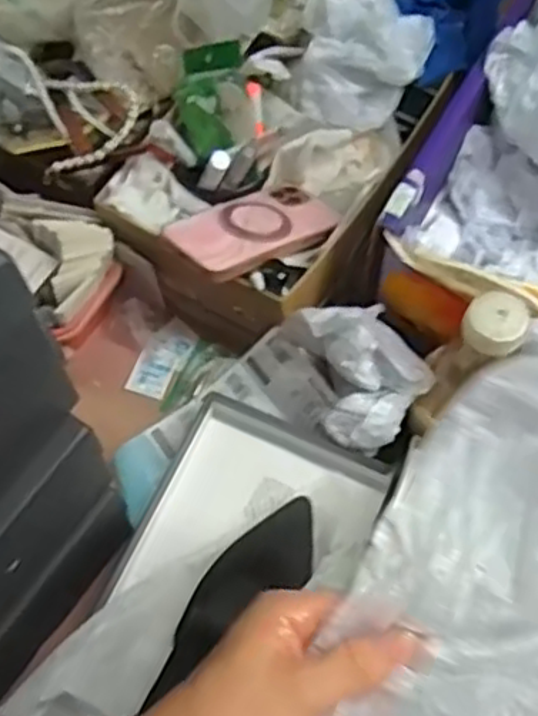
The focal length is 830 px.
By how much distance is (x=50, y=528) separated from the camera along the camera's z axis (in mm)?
534

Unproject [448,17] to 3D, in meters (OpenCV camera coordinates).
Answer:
(0.154, -0.291, 0.724)

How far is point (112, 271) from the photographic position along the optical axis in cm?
71.2

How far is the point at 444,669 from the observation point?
369mm

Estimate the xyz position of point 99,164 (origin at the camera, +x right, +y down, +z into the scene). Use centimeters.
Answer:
(-13.8, -15.7, 68.3)

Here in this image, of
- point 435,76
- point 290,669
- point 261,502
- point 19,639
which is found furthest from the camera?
point 435,76

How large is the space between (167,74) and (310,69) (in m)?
0.12

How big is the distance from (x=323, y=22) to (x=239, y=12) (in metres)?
0.08

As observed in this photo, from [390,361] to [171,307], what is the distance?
0.706 feet

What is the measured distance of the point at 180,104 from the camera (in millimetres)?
709

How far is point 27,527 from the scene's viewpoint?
1.657ft

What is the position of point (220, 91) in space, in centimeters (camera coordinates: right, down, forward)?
(-3.9, -21.3, 67.5)

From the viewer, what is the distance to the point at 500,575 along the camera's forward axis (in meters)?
0.36

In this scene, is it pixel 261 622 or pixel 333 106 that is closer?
pixel 261 622

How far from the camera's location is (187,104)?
705mm

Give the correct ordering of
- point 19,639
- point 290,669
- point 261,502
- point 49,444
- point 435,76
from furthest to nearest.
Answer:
point 435,76 > point 261,502 > point 19,639 > point 49,444 > point 290,669

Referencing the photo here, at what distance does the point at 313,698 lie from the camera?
0.34m

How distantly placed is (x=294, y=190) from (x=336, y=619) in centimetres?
43.8

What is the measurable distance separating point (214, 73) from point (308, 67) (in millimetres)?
87

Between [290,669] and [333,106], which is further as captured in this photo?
[333,106]

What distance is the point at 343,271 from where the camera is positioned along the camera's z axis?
2.232 feet

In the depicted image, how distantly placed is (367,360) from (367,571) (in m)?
0.25

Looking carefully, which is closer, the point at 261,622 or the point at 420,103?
the point at 261,622
